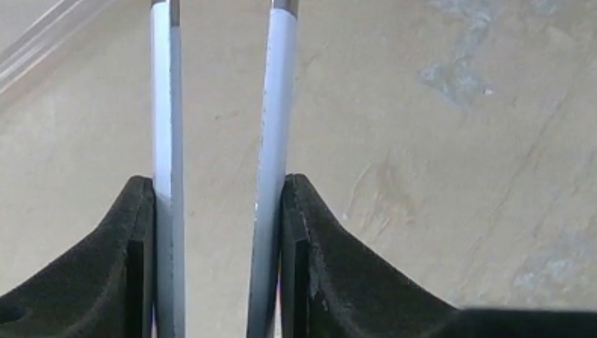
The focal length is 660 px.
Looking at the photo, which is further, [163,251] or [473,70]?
[473,70]

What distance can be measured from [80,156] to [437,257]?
0.188m

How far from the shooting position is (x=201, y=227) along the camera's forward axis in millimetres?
332

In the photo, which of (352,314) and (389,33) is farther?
(389,33)

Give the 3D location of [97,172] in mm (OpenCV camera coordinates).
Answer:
(-103, 2, 326)

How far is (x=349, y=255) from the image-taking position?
99 mm

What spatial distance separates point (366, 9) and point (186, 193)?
0.130 meters

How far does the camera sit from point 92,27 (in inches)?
12.59

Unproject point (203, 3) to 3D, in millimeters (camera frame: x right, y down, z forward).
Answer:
(-49, -84, 322)

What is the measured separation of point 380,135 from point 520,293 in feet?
0.349

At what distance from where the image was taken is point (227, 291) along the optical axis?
335 millimetres

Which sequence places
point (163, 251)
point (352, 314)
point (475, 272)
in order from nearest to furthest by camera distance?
point (352, 314) → point (163, 251) → point (475, 272)

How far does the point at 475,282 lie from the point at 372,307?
27.8cm

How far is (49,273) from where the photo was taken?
8.8 centimetres

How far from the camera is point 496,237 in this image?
1.121 ft

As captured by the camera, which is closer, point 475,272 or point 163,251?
point 163,251

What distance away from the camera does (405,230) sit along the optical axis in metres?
0.339

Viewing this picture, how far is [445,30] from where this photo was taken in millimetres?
331

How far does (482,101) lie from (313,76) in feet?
0.280

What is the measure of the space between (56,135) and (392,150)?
17.0 cm

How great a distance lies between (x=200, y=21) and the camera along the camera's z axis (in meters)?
0.323

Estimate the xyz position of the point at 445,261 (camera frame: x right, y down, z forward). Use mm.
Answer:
(72, 46, 341)

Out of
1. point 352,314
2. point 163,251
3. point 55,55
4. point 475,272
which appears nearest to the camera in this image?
point 352,314
